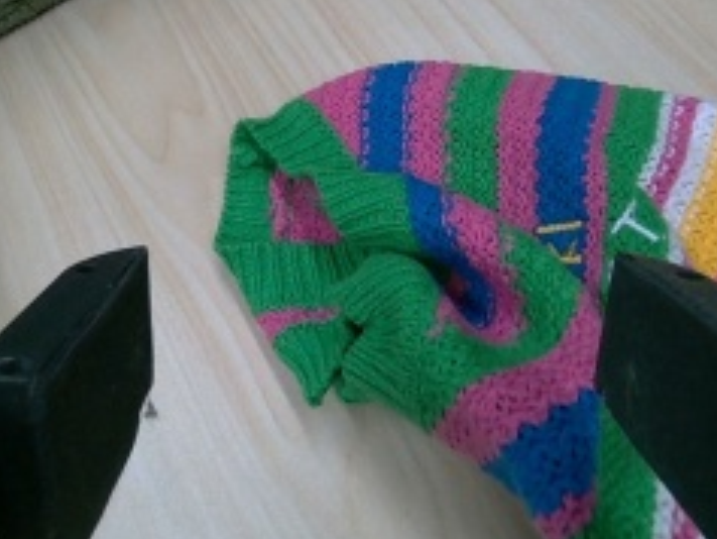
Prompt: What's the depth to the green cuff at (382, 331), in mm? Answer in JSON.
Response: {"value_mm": 173}

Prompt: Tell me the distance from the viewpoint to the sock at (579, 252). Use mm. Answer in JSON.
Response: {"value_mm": 193}

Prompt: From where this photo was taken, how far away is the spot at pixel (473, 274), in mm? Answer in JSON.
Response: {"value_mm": 180}

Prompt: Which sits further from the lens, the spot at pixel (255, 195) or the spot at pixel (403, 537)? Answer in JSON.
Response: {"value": "spot at pixel (255, 195)"}

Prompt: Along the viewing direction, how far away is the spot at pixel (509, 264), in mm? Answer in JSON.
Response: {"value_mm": 176}

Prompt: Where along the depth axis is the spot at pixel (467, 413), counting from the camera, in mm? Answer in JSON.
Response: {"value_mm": 156}

